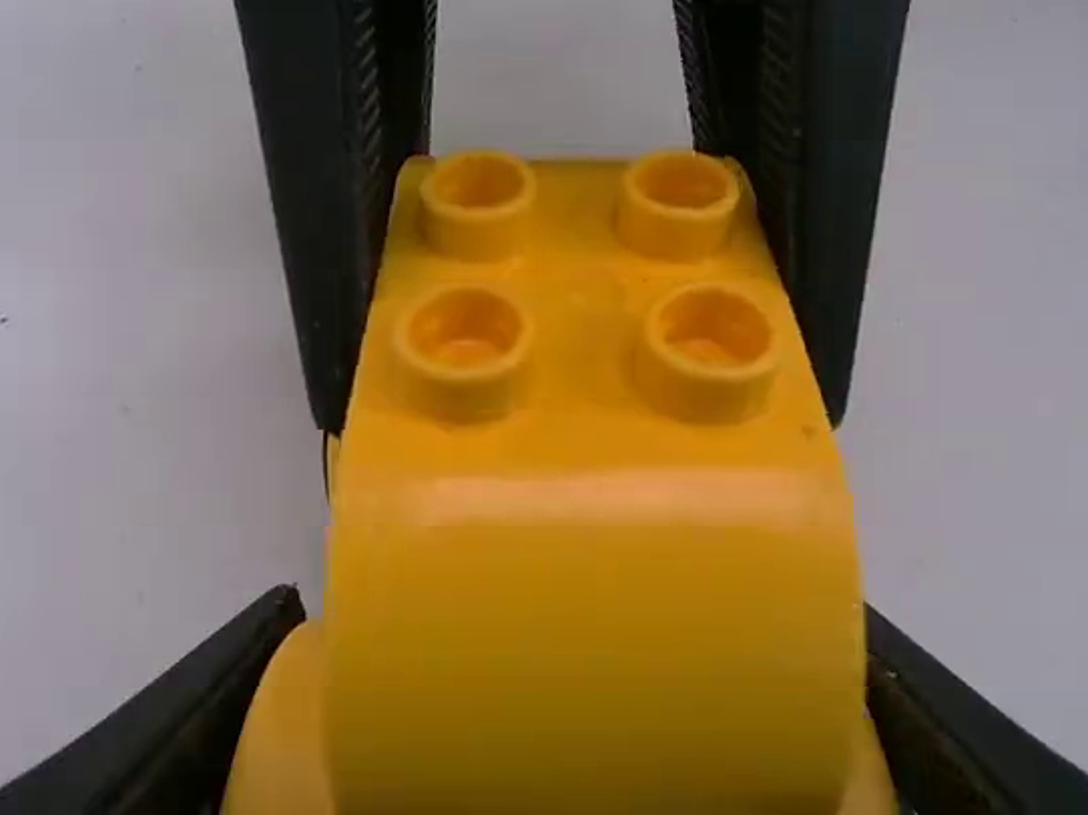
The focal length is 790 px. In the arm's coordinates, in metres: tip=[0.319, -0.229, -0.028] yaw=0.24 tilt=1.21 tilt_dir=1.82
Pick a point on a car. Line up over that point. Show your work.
Car: pixel (581, 635)
Going straight down, the gripper lands at: (553, 625)
Gap right in the picture: about 0.002 m
Gap up in the picture: about -0.020 m
Picture right, in the arm's axes = (cos(yaw), sin(yaw)) = (cos(0.24), sin(0.24)) = (0.971, 0.238)
Picture up, in the arm's axes = (-sin(yaw), cos(yaw)) = (-0.238, 0.971)
Move = gap right * picture right + gap up * picture up = 0.002 * (0.971, 0.238) + (-0.020) * (-0.238, 0.971) = (0.007, -0.019) m
Goal = tip + move = (0.319, -0.229) + (0.007, -0.019) = (0.326, -0.248) m
Distance to move = sqrt(0.007^2 + (-0.019)^2) = 0.02025 m
Lined up to begin with (within 0.02 m)? 0.02025 >= 0.02, so no
